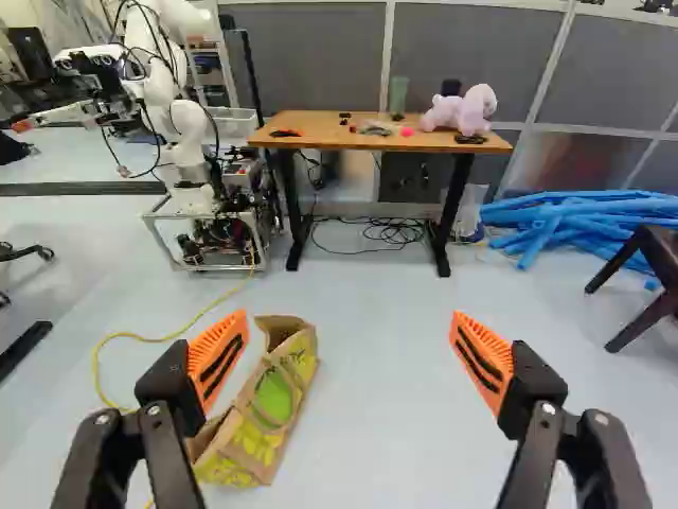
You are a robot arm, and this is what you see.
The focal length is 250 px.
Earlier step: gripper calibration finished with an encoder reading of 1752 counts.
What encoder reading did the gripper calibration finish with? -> 1752 counts
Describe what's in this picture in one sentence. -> A gripper with two orange fingers faces a lab floor with a yellow and brown bag, a desk holding a plush toy and small items, a white robot arm on the left and a pile of blue tubes on the right.
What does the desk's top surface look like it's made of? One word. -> Wood
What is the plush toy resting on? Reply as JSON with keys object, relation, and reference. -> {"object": "plush toy", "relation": "on", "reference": "desk"}
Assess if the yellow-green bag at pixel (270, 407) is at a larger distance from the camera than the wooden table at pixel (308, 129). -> no
